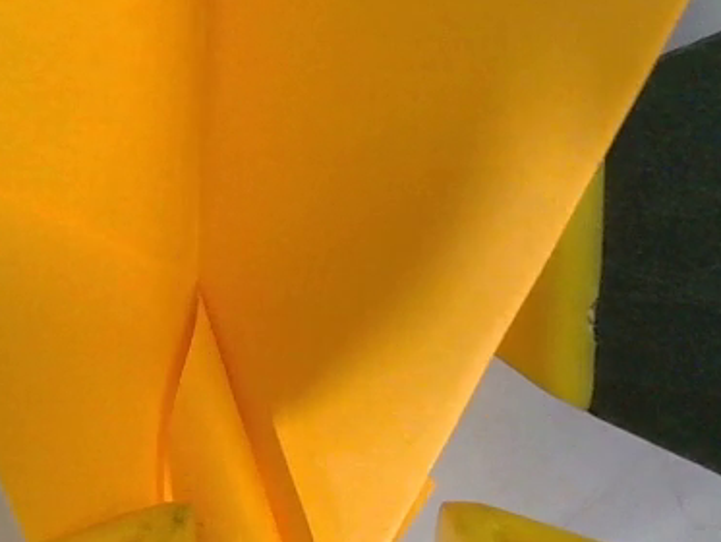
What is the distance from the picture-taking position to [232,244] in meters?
0.100

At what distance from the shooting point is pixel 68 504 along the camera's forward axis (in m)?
0.097

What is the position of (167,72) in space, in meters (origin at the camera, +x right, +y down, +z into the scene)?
(-0.024, -0.025, 0.093)

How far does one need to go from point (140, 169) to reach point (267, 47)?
22 millimetres

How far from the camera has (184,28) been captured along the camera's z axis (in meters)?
0.092

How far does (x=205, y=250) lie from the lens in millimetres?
100

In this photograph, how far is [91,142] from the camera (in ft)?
0.294

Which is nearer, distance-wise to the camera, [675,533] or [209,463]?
[209,463]

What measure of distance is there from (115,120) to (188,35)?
0.046ft

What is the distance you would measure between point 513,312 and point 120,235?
0.049m

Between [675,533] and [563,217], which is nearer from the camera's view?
[563,217]

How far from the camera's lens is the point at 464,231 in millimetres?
90

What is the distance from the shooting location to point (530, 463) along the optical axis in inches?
6.09

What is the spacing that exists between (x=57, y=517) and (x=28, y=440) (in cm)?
1.2

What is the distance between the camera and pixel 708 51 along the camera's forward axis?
77 mm

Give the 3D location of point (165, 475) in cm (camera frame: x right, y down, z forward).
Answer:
(-2.7, 2.8, 10.4)
